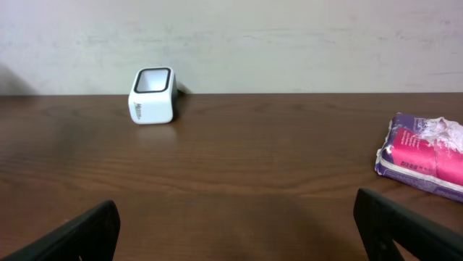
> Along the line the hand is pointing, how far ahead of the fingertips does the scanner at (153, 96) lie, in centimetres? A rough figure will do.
38 centimetres
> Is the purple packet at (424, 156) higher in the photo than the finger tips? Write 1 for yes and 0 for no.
1
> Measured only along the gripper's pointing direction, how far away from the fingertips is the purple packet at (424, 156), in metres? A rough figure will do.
0.18 metres
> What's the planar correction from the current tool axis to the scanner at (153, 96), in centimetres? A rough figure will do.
16 centimetres to the left, 6 centimetres down
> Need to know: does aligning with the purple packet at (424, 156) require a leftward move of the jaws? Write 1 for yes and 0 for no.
0
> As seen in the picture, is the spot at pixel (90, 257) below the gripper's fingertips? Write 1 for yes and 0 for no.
1
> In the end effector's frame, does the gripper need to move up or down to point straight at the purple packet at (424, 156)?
down
